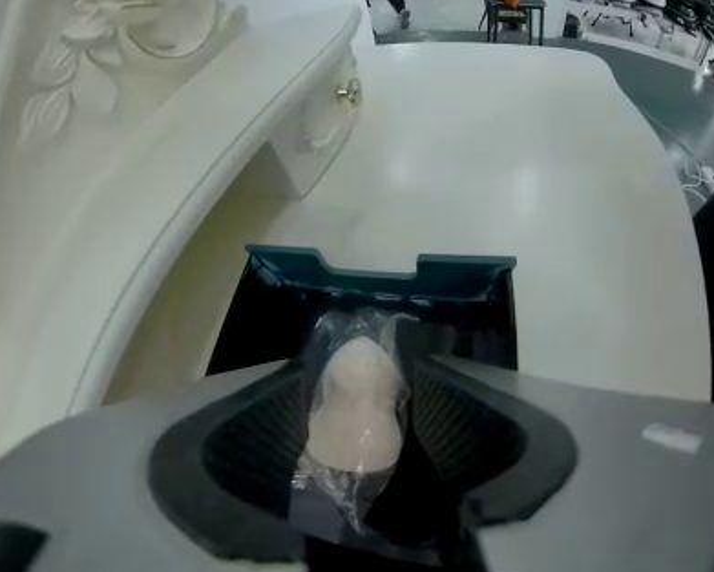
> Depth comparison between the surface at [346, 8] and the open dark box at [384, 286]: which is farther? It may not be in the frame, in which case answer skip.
the surface at [346, 8]
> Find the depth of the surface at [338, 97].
20.1 centimetres
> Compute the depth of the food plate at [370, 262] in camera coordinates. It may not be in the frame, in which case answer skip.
skip
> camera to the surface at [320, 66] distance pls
16.0 centimetres
